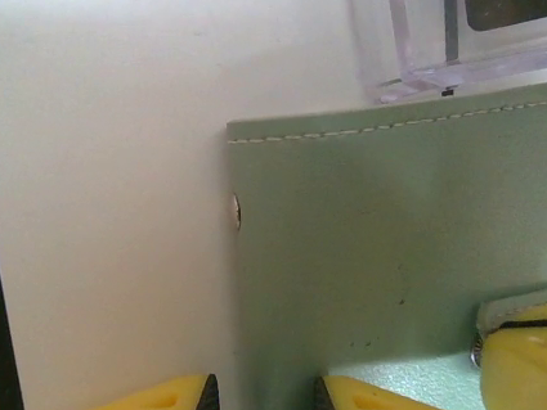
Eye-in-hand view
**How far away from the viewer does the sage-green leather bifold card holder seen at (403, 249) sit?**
It's roughly 3.7 in from the lens.

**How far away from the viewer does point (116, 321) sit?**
It's roughly 3.4 in from the lens.

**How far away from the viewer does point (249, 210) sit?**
It's roughly 3.4 in from the lens.

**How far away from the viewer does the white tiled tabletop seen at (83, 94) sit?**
It's roughly 3.2 in from the lens.

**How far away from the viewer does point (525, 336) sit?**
It's roughly 3.2 in from the lens.

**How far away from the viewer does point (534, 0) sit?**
It's roughly 4.1 in from the lens.

